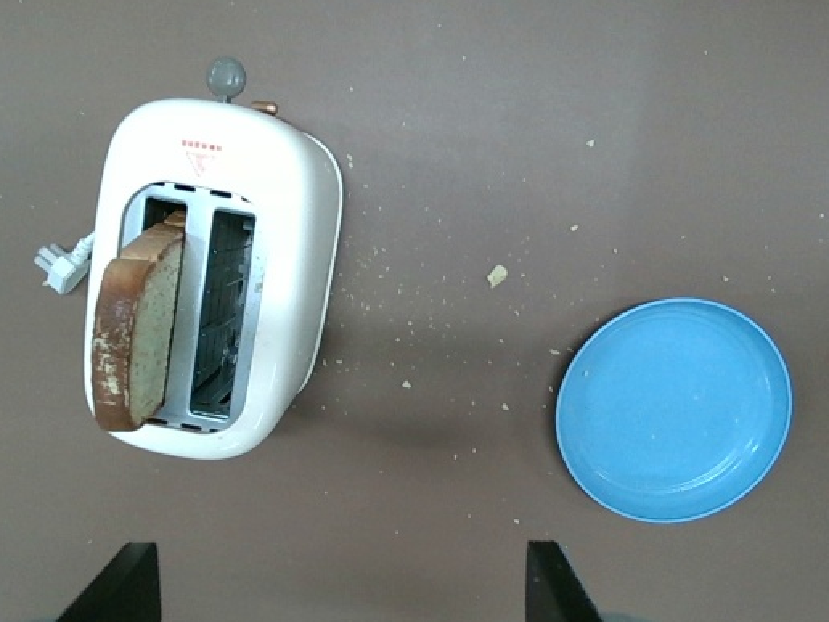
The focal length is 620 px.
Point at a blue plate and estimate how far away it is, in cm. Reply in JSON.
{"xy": [673, 409], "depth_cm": 53.9}
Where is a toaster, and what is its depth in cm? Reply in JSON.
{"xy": [227, 296], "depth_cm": 42.5}
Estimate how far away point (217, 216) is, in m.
0.372
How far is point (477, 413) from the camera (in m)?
0.548
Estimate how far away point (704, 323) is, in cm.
52.0
